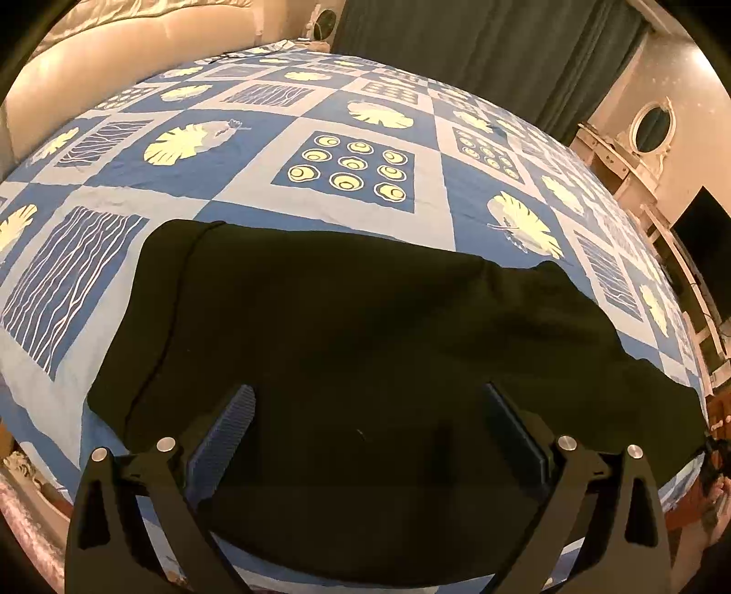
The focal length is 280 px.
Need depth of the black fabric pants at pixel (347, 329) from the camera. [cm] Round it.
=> The black fabric pants at pixel (347, 329) sits about 16 cm away.
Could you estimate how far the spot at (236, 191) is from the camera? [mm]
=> About 230 mm from the camera.
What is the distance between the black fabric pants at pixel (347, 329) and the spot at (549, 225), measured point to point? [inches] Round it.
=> Around 15 in, point to point.
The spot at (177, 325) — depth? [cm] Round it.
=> It's about 14 cm away.
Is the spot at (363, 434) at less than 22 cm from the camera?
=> Yes
